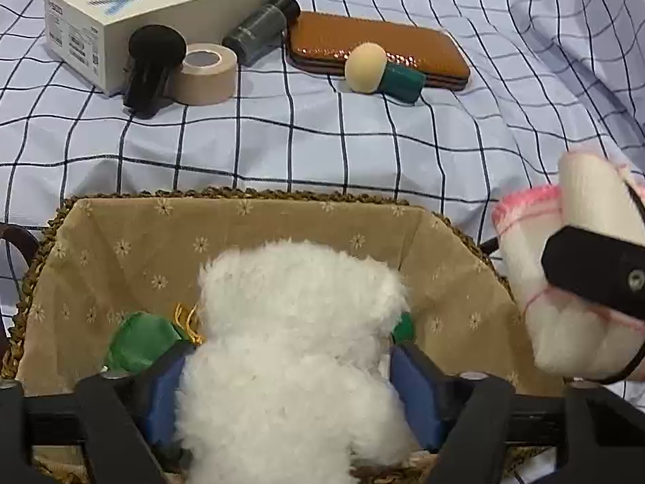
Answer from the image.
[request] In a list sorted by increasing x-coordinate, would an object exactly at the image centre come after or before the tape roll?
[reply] After
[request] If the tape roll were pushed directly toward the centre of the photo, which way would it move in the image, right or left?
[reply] Right
